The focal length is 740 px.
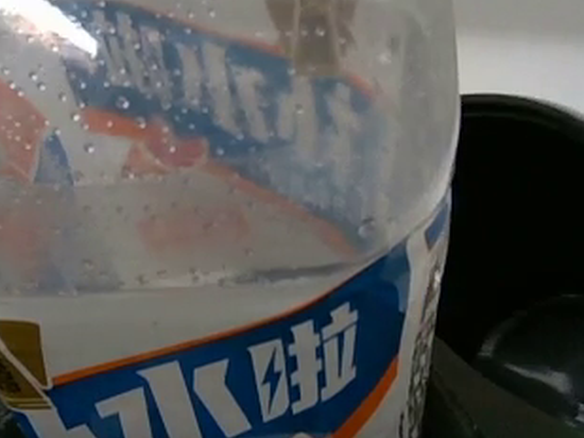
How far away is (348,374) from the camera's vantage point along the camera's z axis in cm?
8.3

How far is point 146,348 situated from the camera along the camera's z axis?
0.257ft

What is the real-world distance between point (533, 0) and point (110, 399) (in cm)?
69.5

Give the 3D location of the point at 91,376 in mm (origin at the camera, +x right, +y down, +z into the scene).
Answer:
(-22, 18, 81)

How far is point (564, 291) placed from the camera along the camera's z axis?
0.479 metres

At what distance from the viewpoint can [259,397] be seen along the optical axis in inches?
3.26

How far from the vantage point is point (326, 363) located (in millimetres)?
81

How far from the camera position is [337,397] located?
85 millimetres

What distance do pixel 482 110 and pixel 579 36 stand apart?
344mm

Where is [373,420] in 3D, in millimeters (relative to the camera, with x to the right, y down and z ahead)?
(10, 25, 90)

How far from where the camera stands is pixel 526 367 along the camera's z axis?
0.471 metres

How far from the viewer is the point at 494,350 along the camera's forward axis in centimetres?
49.1

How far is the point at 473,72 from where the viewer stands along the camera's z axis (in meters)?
0.707

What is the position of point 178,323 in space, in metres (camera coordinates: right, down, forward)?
(-0.012, 0.011, 0.077)
